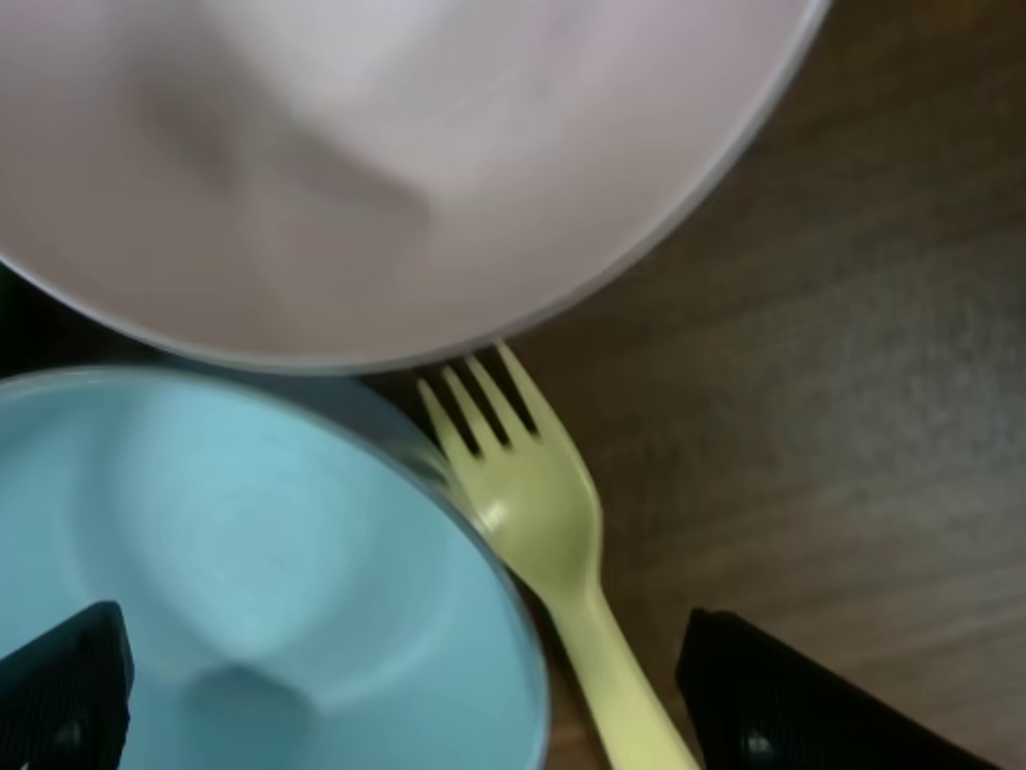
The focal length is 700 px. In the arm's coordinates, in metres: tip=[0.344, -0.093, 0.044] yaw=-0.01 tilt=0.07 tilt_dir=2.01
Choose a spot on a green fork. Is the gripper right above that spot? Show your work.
Green fork: at (526, 490)
Where the gripper would land: (432, 455)
Offset right in the picture: about 0.020 m
Offset up in the picture: about -0.007 m
Picture right, in the arm's axes = (cos(yaw), sin(yaw)) = (cos(-0.01), sin(-0.01)) = (1.000, -0.010)
Picture up, in the arm's axes = (-sin(yaw), cos(yaw)) = (0.010, 1.000)
Move = offset right * picture right + offset up * picture up = 0.020 * (1.000, -0.010) + (-0.007) * (0.010, 1.000) = (0.020, -0.007) m
Goal = tip + move = (0.344, -0.093) + (0.020, -0.007) = (0.364, -0.100) m
Length of the move = sqrt(0.020^2 + (-0.007)^2) = 0.021 m
Lined up (within 0.02 m)? 0.021 >= 0.02, so no
